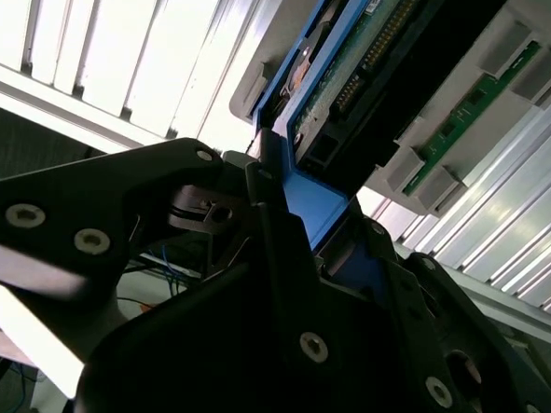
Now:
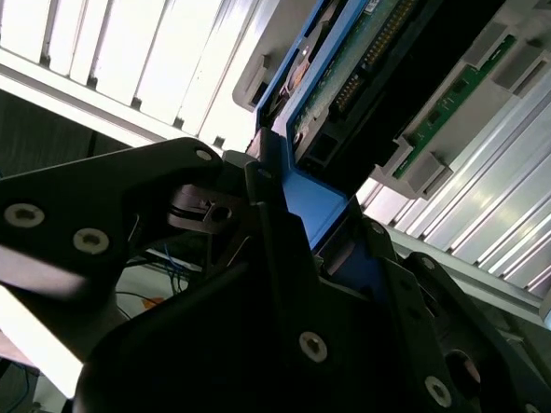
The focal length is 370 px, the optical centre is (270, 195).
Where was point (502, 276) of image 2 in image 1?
[516, 294]
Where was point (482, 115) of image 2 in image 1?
[499, 126]
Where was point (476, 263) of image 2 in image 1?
[489, 281]
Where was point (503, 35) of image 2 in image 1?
[526, 42]
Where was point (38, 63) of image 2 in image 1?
[19, 71]
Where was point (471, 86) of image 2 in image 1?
[489, 96]
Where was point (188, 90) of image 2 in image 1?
[182, 100]
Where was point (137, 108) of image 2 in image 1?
[127, 119]
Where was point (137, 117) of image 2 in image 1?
[127, 128]
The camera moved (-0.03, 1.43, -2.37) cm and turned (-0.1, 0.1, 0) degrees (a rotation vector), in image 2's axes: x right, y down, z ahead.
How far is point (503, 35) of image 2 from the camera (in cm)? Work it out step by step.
Match in image 1: (526, 42)
Lens distortion: small
Corrected for the turn = (526, 42) rotated by (0.1, -0.1, 0) degrees = (525, 41)
Parallax in x = 525 − 503 = 22 px
Pixels from centre = 525 − 270 = 255 px
Depth = (focal length × move right − pixels from centre × move ahead) / parallax = (370 × (-0.03) − 255 × (-2.37)) / 22 = (-11.1 − (-604.35)) / 22 = 593.25 / 22 = 27.0 cm
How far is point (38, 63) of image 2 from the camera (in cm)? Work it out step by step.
Match in image 1: (19, 71)
Lens distortion: small
Corrected for the turn = (19, 71) rotated by (0.1, -0.1, 0) degrees = (18, 70)
Parallax in x = 18 − 38 = -20 px
Pixels from centre = 18 − 270 = -252 px
Depth = (focal length × move right − pixels from centre × move ahead) / parallax = (370 × (-0.03) − (-252) × (-2.37)) / (-20) = (-11.1 − 597.24) / (-20) = -608.34 / (-20) = 30.4 cm
